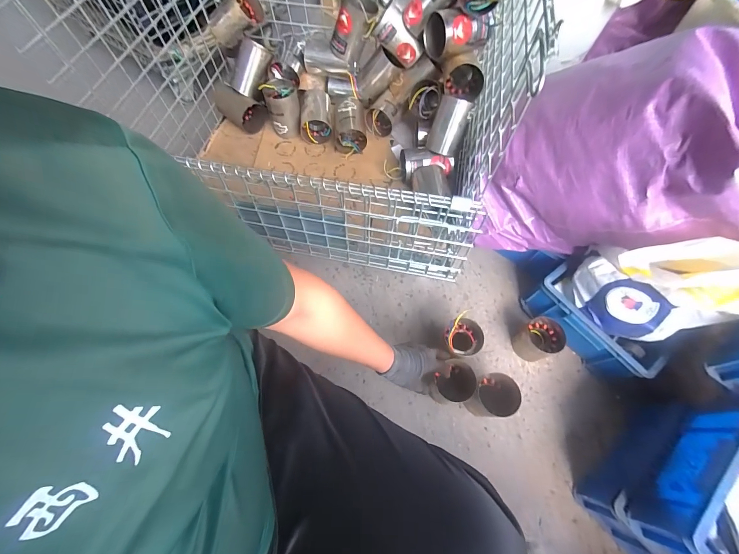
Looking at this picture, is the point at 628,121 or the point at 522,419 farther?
the point at 522,419

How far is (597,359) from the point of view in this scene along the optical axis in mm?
778

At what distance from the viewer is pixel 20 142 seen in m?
0.143

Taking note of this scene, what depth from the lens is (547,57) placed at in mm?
367

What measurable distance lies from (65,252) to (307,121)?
0.886 meters

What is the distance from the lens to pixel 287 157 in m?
0.973

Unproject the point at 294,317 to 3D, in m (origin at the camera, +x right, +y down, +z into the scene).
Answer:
(-0.099, 0.053, 0.423)

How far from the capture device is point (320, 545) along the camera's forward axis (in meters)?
0.335

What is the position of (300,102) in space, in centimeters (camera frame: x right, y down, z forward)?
(-20.0, -51.1, 93.1)

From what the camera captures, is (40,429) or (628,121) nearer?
(40,429)

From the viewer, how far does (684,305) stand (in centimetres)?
60.2

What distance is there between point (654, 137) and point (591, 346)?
495 millimetres

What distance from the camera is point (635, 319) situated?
663mm

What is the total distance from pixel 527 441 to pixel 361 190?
70.3 centimetres

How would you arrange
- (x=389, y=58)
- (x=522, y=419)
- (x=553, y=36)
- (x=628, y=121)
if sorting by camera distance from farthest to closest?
(x=389, y=58) > (x=522, y=419) > (x=628, y=121) > (x=553, y=36)

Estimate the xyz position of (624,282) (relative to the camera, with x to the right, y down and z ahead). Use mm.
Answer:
(528, 11, 659)

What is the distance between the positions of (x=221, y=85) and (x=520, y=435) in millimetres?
1273

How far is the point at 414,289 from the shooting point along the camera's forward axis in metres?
0.934

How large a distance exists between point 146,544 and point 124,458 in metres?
0.076

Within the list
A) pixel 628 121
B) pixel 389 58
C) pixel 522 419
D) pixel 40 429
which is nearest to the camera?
pixel 40 429

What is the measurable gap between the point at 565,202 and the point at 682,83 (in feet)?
0.739

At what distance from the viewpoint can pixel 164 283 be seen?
0.188 meters

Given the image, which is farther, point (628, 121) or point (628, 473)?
point (628, 473)
